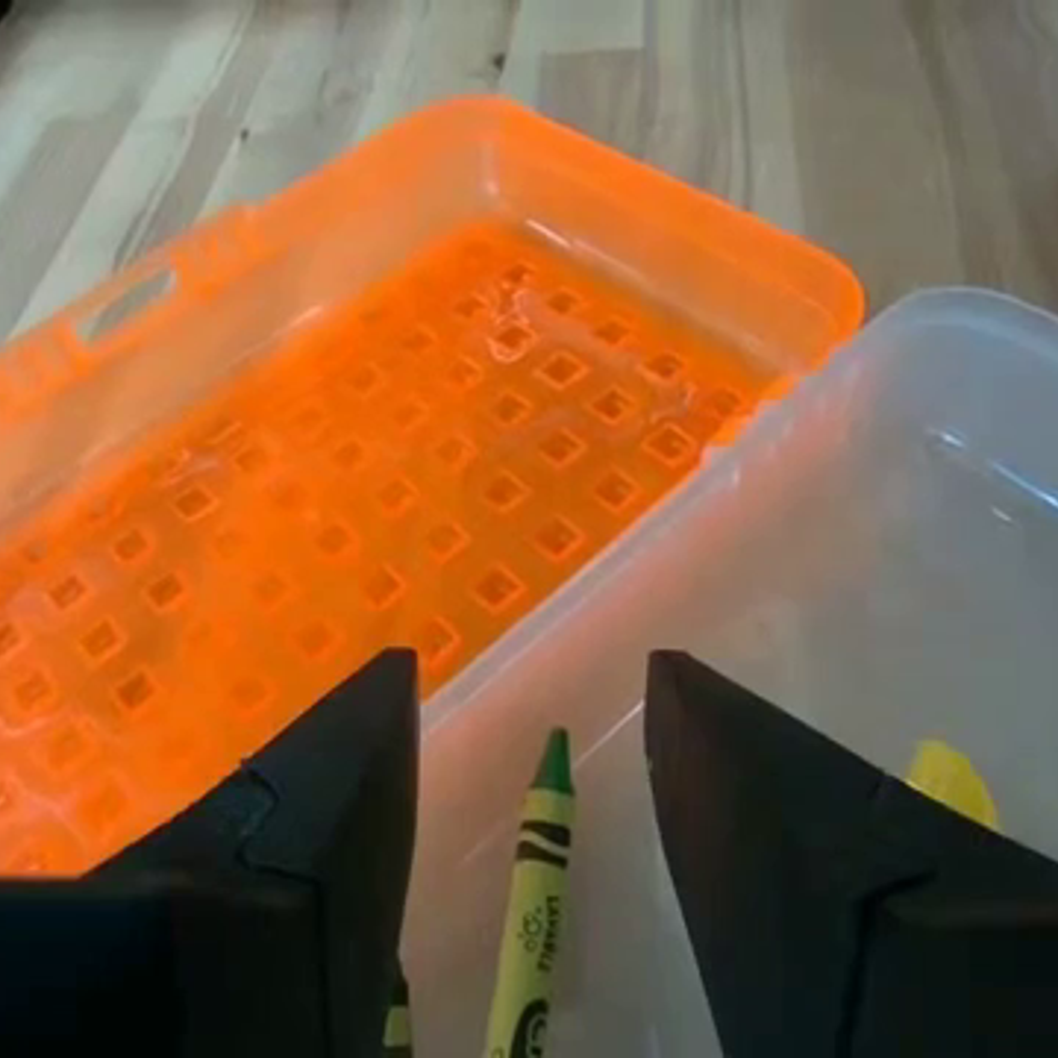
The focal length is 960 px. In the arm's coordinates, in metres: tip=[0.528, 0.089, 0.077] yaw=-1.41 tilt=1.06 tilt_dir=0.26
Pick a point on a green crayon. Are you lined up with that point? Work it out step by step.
Green crayon: pixel (539, 894)
Where the gripper would land if it went straight down: (590, 890)
Error right in the image ≈ -0.008 m
Error up in the image ≈ -0.002 m
Image right, in the arm's axes = (cos(yaw), sin(yaw)) = (cos(-1.41), sin(-1.41)) = (0.160, -0.987)
Image up, in the arm's axes = (-sin(yaw), cos(yaw)) = (0.987, 0.160)
Move = error right · image right + error up · image up = -0.008 · (0.160, -0.987) + (-0.002) · (0.987, 0.160) = (-0.003, 0.008) m
Goal = tip + move = (0.528, 0.089) + (-0.003, 0.008) = (0.525, 0.097) m
Distance to move = √((-0.003)² + 0.008²) = 0.009 m
Lined up (within 0.02 m)? 0.009 < 0.02, so yes
